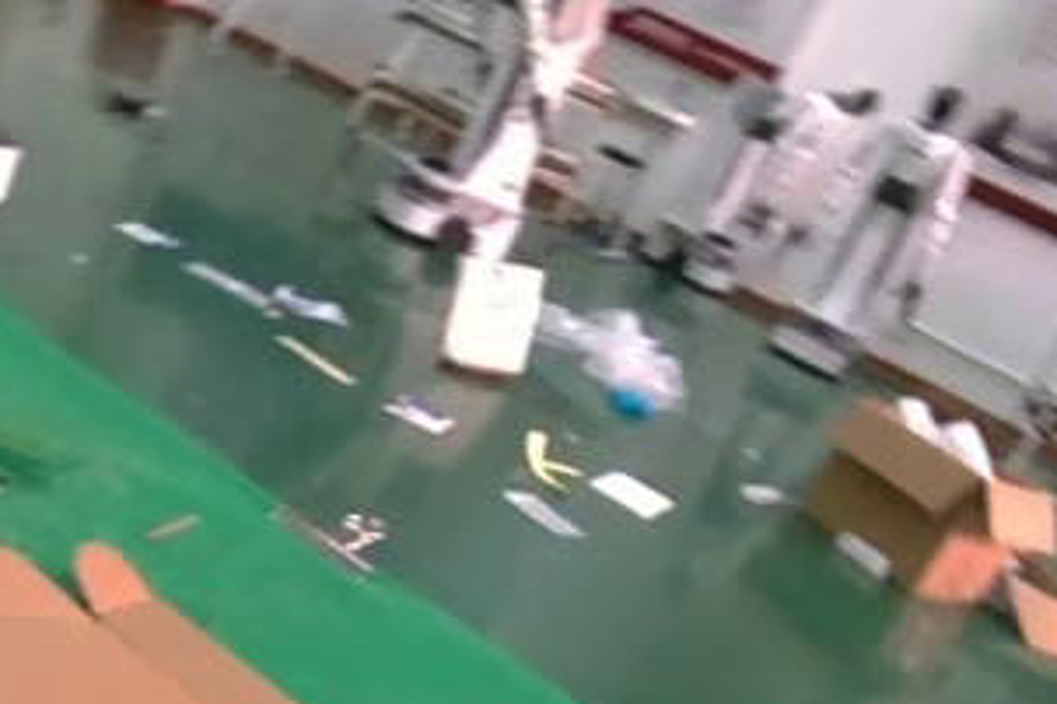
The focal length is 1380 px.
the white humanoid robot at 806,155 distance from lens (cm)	611
